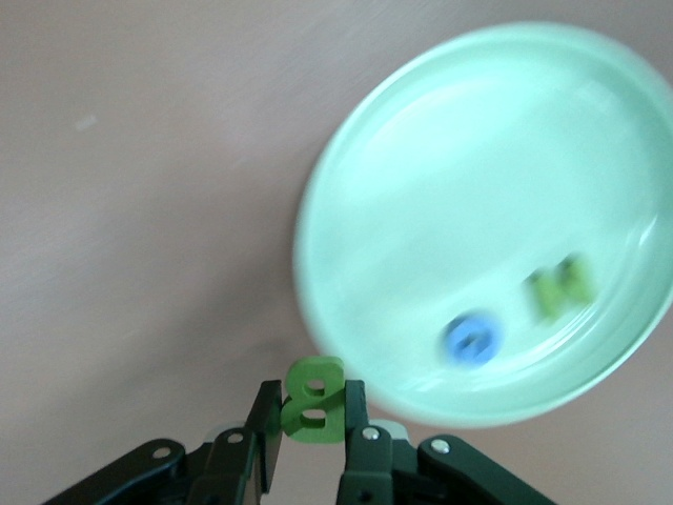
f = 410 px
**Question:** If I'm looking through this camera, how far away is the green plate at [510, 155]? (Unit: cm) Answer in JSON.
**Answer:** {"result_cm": 20.7}

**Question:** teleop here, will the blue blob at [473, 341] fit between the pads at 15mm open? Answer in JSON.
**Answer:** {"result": false}

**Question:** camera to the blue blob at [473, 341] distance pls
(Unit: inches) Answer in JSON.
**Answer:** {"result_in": 9.1}

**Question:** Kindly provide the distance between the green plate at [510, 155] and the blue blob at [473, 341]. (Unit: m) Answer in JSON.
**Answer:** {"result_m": 0.103}

